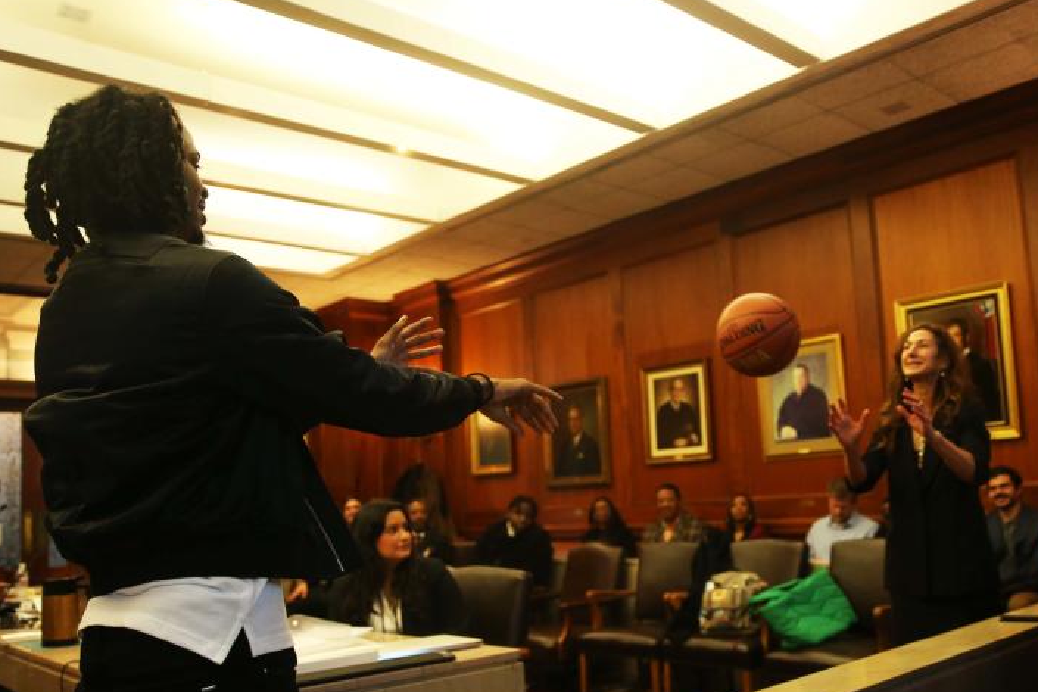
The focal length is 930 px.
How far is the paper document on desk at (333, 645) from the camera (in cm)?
217.8
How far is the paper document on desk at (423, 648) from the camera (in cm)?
234.2
